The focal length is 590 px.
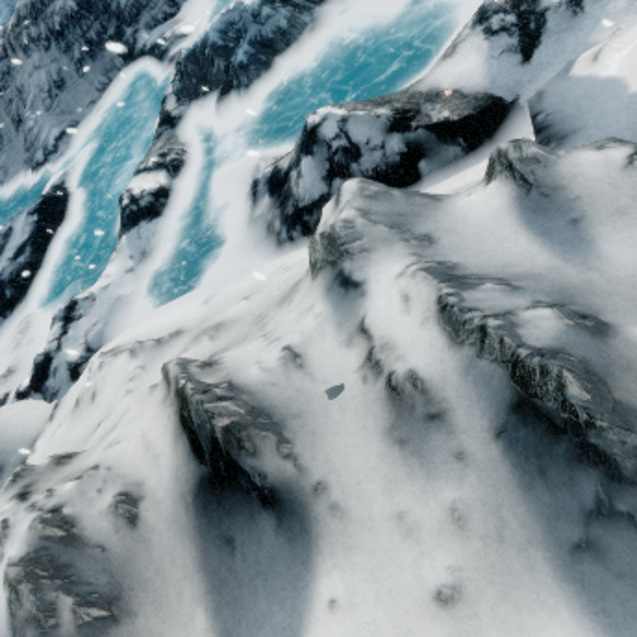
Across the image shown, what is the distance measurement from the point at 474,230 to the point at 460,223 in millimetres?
101

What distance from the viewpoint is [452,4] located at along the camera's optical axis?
599cm

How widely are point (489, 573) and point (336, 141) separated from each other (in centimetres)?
350

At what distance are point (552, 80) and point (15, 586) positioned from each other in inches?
177

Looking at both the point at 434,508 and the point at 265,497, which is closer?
the point at 434,508

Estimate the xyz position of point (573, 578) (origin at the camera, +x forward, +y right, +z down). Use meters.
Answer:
(1.91, 0.82, 0.86)

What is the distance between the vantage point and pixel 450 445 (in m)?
2.32

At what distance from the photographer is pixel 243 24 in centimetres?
753

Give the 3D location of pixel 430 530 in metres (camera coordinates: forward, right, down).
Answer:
(2.20, 0.42, 0.82)

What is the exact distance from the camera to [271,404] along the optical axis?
2838 mm

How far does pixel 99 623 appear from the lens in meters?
2.56

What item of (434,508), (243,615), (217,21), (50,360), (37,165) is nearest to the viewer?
(434,508)

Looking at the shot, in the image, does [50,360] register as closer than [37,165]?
Yes

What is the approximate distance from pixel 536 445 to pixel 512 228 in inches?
48.2

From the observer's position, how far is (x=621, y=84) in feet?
12.2

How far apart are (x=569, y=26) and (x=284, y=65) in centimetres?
354

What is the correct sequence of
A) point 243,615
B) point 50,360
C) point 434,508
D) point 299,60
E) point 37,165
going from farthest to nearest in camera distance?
1. point 37,165
2. point 299,60
3. point 50,360
4. point 243,615
5. point 434,508

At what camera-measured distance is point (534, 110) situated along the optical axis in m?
4.25

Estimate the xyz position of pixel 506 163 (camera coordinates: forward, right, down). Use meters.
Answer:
(3.10, 0.91, -0.73)

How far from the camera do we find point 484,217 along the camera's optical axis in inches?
122

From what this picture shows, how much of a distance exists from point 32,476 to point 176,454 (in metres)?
1.08

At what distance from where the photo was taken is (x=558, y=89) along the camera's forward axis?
422 centimetres

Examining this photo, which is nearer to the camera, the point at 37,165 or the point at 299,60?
the point at 299,60
